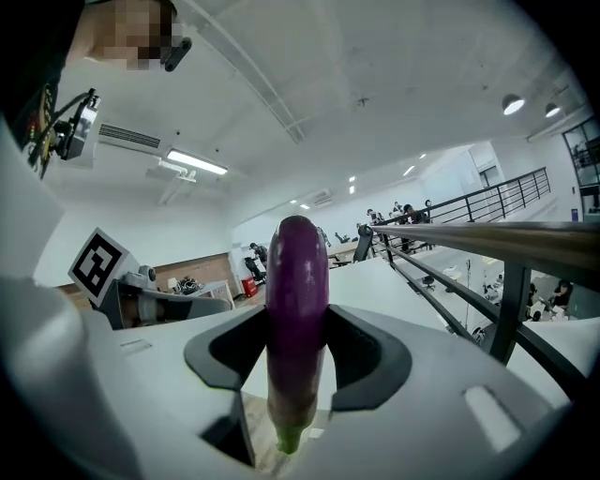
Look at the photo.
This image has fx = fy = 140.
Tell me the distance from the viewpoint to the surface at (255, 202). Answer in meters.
about 3.70 m
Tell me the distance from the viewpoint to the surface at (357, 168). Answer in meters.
about 2.84 m
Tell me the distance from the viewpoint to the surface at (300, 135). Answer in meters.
about 2.87 m
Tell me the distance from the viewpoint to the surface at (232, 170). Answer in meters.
about 3.21 m
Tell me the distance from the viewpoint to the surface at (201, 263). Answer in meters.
about 3.23 m
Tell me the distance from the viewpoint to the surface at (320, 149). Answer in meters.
about 2.93 m
